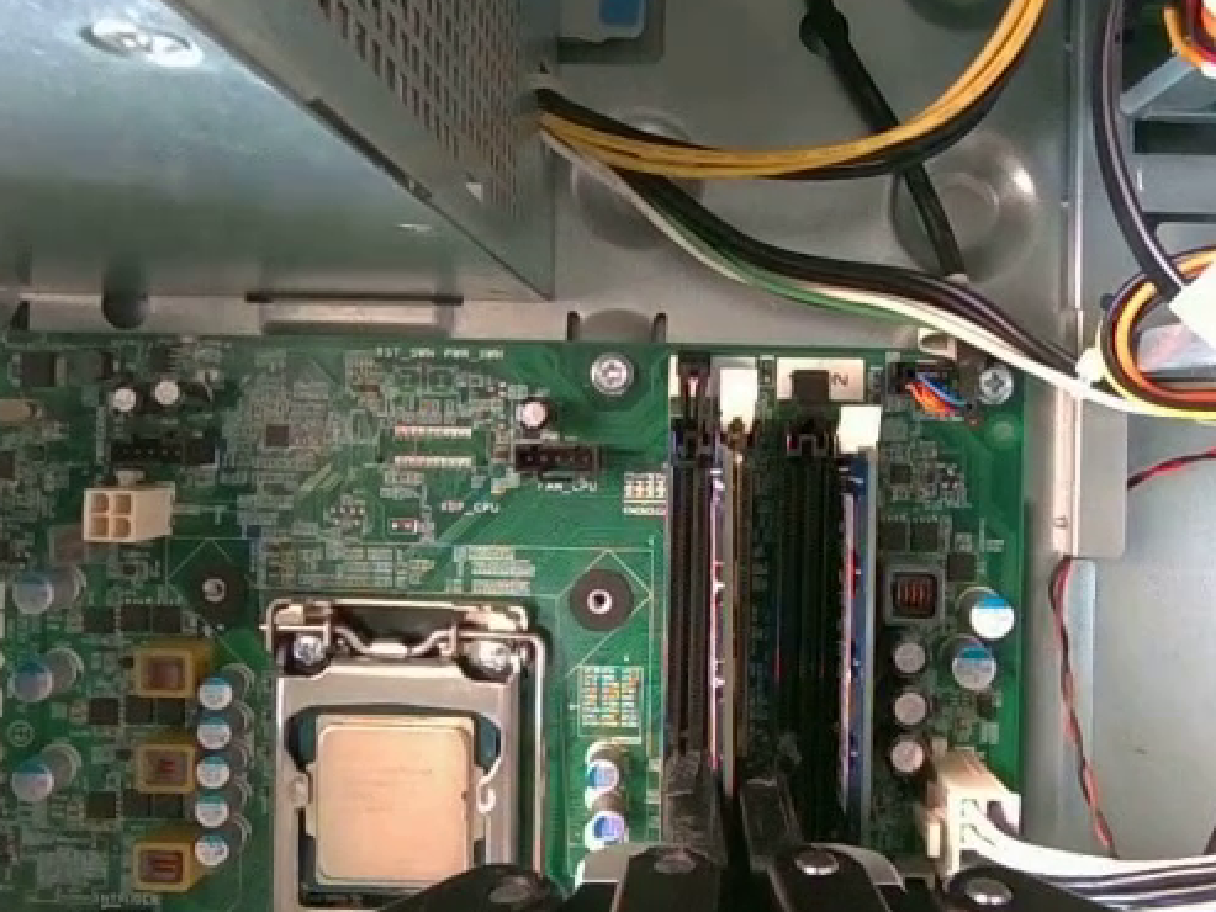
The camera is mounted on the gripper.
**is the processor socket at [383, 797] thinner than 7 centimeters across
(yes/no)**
Yes.

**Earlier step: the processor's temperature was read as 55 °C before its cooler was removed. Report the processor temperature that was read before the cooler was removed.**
The processor temperature was 55 °C.

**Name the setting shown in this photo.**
Inside an open desktop computer case

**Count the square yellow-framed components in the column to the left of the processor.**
There are three square yellow-framed components.

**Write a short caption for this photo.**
A black gripper reaches toward the memory slots on a green circuit board.

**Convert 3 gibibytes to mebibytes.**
3072 mebibytes

